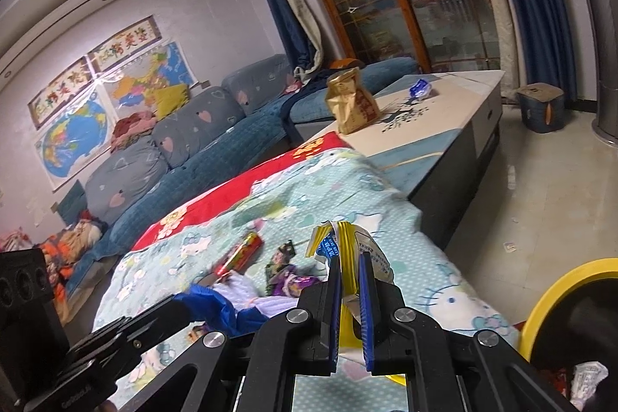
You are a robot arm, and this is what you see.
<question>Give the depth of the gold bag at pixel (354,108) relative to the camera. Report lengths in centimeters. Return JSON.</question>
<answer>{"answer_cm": 103.4}</answer>
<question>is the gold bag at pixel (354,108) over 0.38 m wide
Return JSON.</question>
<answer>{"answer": false}</answer>
